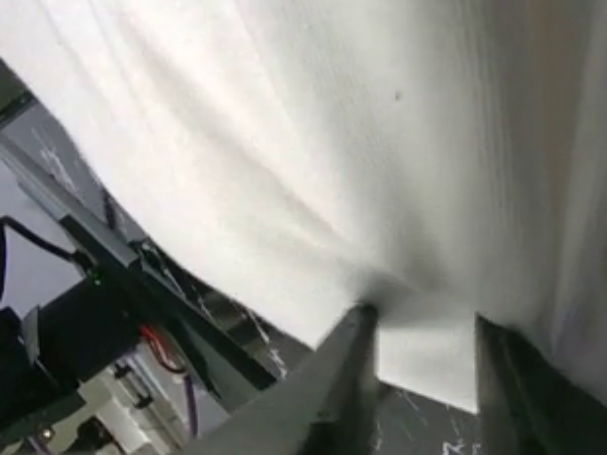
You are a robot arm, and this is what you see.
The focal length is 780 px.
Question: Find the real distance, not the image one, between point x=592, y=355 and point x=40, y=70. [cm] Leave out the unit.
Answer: 14.9

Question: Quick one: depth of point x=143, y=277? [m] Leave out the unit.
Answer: 0.548

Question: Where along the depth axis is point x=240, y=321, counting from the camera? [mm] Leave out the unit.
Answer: 388

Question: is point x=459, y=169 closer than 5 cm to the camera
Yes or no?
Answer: no

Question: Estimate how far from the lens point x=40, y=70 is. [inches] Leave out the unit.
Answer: 7.9

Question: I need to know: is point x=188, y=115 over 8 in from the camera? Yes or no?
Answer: no

